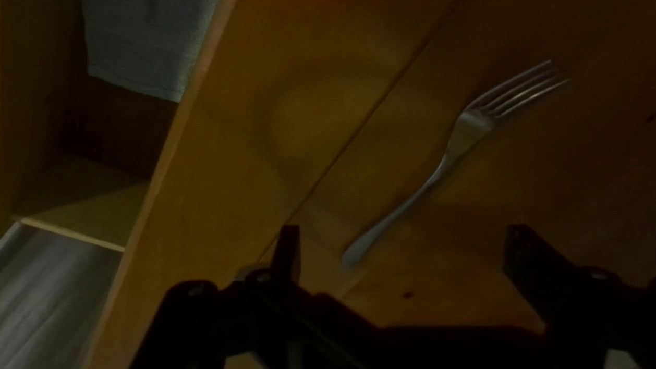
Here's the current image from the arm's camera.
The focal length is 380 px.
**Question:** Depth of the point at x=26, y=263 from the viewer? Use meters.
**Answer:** 0.960

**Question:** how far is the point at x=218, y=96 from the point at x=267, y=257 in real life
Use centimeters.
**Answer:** 13.1

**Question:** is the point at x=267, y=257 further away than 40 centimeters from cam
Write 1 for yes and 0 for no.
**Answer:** 0

